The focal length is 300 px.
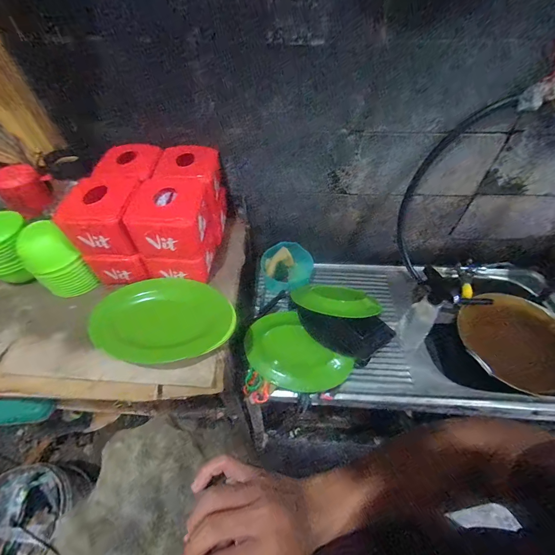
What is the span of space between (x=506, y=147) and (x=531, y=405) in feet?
1.874

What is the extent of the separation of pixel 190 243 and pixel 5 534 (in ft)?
3.577

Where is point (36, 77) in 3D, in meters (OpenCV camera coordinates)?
(-0.452, -0.375, 0.553)

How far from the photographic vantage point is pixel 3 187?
0.616 metres

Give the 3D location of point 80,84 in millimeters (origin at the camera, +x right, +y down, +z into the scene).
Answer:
(-387, -379, 579)

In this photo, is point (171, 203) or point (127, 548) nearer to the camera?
point (127, 548)

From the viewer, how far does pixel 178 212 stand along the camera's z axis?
0.514 metres

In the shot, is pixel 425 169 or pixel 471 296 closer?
pixel 425 169

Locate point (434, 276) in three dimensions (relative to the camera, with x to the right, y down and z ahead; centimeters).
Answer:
(44.5, -0.2, 83.5)

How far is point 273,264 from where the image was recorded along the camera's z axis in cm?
83.3

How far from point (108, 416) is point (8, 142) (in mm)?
945

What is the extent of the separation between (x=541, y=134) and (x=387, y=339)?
1.714 ft

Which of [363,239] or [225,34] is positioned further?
[363,239]

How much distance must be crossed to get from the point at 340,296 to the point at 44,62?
2.689 feet

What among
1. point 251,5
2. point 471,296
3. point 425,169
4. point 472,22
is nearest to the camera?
point 472,22

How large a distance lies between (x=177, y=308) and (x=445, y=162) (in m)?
0.649

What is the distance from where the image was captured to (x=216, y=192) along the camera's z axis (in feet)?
2.143

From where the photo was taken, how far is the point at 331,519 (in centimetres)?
32.1

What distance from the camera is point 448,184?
0.698 meters

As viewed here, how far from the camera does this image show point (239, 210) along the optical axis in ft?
2.448

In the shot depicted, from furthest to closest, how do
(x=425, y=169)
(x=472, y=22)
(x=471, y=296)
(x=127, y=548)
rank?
(x=471, y=296), (x=425, y=169), (x=472, y=22), (x=127, y=548)

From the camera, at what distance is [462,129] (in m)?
0.594

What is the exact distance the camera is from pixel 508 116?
56.4 cm
